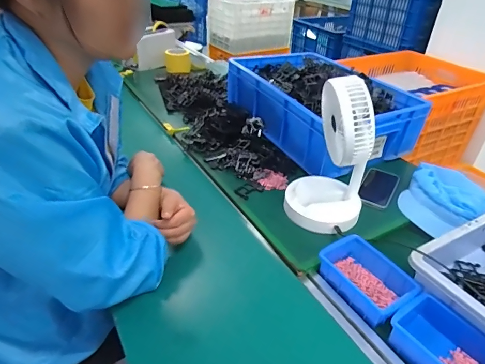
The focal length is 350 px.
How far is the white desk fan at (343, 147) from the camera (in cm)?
69.3
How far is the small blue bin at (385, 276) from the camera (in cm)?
62.0
